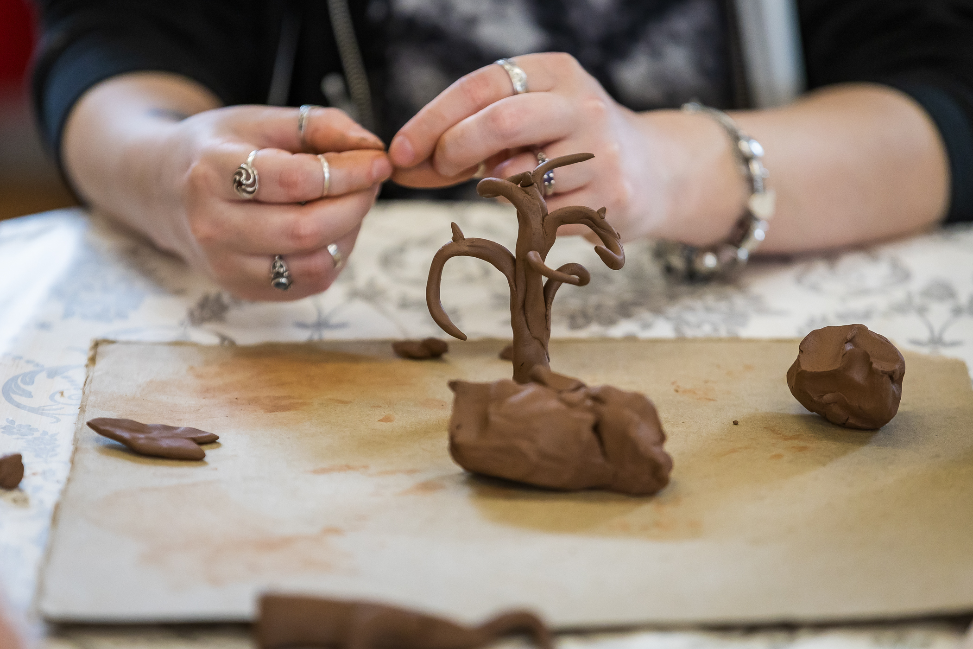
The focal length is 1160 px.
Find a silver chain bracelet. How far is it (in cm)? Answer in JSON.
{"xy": [742, 230], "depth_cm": 70.4}
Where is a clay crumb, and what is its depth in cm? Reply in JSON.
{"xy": [154, 438], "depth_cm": 49.8}
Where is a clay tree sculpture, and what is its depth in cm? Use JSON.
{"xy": [537, 395], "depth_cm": 47.7}
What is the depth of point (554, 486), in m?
0.476
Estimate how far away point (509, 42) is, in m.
0.798
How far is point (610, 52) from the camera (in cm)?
81.1
